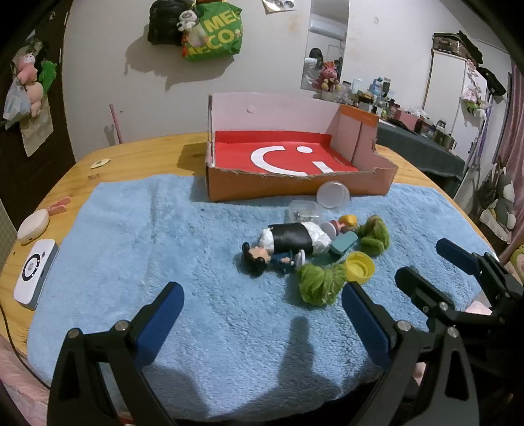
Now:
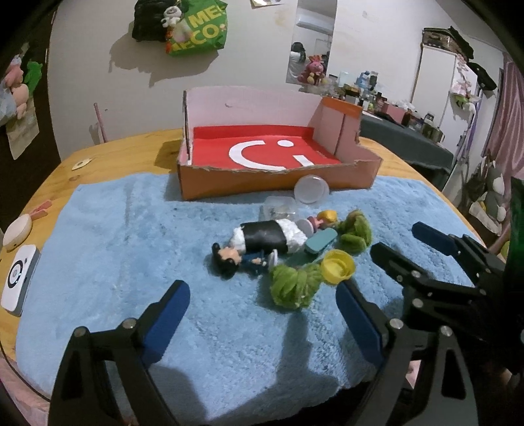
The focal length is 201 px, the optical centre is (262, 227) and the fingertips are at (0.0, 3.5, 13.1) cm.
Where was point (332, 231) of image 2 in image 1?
[353, 235]
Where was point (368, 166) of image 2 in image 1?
[385, 173]
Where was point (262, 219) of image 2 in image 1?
[287, 221]
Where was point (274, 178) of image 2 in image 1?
[298, 183]
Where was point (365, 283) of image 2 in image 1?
[383, 284]
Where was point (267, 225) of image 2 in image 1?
[294, 227]
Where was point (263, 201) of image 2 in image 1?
[288, 205]
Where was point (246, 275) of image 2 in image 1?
[274, 273]
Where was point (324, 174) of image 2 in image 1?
[345, 180]
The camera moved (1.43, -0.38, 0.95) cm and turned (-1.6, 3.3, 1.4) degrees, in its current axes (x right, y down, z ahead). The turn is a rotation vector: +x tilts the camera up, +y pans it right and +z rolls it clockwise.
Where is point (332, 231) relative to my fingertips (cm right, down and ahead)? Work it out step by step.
Same point in image 1: (353, 235)
Lens distortion: small
Without the rotation = (353, 235) rotated by (1.6, -3.3, -1.4) degrees = (339, 227)
Shift in x = 339 - 332 = 7 px, too small to triangulate
Depth by eye: about 18.3 cm
Right of the camera: about 6.7 cm
Down from the camera: about 0.4 cm
From the fingertips = (right, down, depth) - fingertips = (6.7, 0.4, 18.3) - (0.0, 3.5, 13.1) = (6.7, -3.1, 5.2) cm
Between the fingers? no
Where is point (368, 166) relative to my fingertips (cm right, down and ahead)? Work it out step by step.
Same point in image 1: (385, 173)
Lens distortion: too large to triangulate
Depth by eye: about 23.4 cm
Right of the camera: about 14.4 cm
Down from the camera: about -8.3 cm
From the fingertips = (right, down, depth) - fingertips = (14.4, -8.3, 23.4) - (0.0, 3.5, 13.1) = (14.4, -11.8, 10.3) cm
Between the fingers? no
